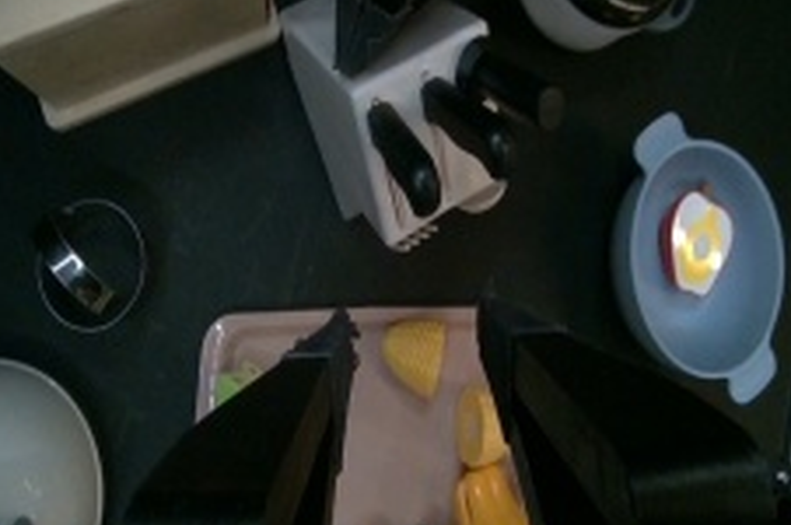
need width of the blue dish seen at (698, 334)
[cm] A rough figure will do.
13
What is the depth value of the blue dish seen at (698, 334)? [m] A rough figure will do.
0.43
